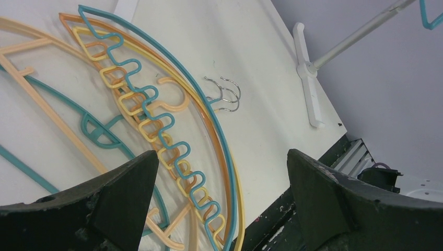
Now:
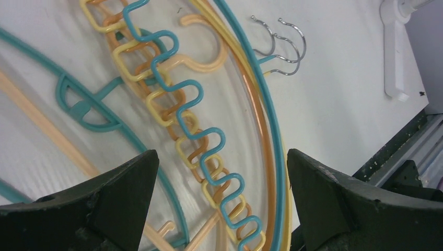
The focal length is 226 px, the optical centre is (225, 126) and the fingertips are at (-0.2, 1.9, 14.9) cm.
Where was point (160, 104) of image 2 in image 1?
[147, 129]
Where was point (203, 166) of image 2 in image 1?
[177, 167]
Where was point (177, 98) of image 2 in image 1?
[158, 125]
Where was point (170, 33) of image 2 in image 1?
[152, 87]
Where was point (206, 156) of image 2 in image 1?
[178, 160]
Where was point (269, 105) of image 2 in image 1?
[219, 130]
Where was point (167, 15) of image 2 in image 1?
[149, 78]
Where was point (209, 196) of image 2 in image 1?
[182, 189]
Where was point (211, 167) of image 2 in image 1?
[182, 169]
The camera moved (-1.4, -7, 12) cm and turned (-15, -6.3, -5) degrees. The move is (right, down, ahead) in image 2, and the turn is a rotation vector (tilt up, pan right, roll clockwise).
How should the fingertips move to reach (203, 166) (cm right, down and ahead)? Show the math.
In image 1: (177, 167)
Lens distortion: small
With the camera's turn undone = (177, 167) rotated by (15, 6.3, 5) degrees = (202, 104)
Disparity in y = 104 - 166 = -62 px
Pixels from centre = 104 - 126 = -22 px
Depth = (focal length * move down - pixels from centre * move ahead) / disparity = (226 * (-7) - (-22) * 12) / (-62) = (-1582 - (-264)) / (-62) = -1318 / (-62) = 21.3 cm
Right of the camera = (x - centre x) * depth / focal length = (203 - 225) * 21.3 / 226 = -2.1 cm
Down from the camera = (y - centre y) * depth / focal length = (166 - 126) * 21.3 / 226 = 3.8 cm
Offset = (right, down, depth) - fingertips = (-2.1, 3.8, 21.3) - (-0.2, 1.9, 14.9) = (-1.9, 1.9, 6.4) cm
Would the fingertips close on that exact spot? no
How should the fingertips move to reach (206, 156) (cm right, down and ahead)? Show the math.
In image 1: (178, 160)
Lens distortion: small
With the camera's turn undone = (178, 160) rotated by (15, 6.3, 5) degrees = (203, 97)
Disparity in y = 97 - 156 = -59 px
Pixels from centre = 97 - 126 = -29 px
Depth = (focal length * move down - pixels from centre * move ahead) / disparity = (226 * (-7) - (-29) * 12) / (-59) = (-1582 - (-348)) / (-59) = -1234 / (-59) = 20.9 cm
Right of the camera = (x - centre x) * depth / focal length = (206 - 225) * 20.9 / 226 = -1.8 cm
Down from the camera = (y - centre y) * depth / focal length = (156 - 126) * 20.9 / 226 = 2.8 cm
Offset = (right, down, depth) - fingertips = (-1.8, 2.8, 20.9) - (-0.2, 1.9, 14.9) = (-1.6, 0.9, 6.0) cm
Would the fingertips close on that exact spot? no
